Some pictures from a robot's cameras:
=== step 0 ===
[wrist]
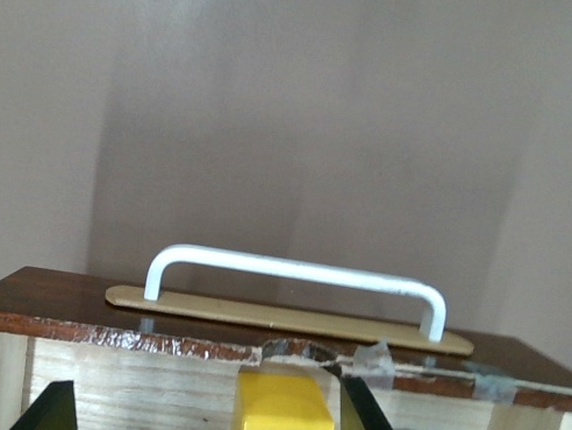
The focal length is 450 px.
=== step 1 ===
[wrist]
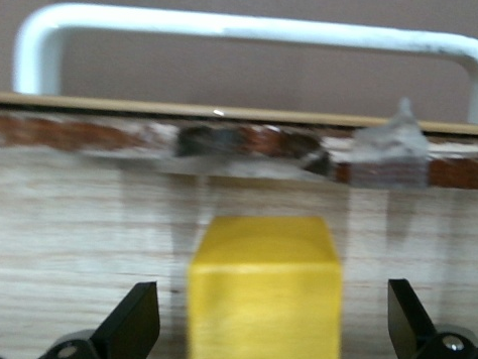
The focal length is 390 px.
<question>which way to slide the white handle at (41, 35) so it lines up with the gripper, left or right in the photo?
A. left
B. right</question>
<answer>B. right</answer>
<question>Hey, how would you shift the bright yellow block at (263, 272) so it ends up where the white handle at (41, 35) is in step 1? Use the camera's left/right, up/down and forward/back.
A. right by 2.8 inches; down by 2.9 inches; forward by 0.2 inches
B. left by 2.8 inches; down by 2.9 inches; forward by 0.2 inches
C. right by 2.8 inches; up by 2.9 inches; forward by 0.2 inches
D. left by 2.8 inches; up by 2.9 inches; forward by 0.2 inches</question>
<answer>D. left by 2.8 inches; up by 2.9 inches; forward by 0.2 inches</answer>
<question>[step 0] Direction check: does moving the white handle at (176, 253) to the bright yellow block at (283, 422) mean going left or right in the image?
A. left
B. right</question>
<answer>B. right</answer>
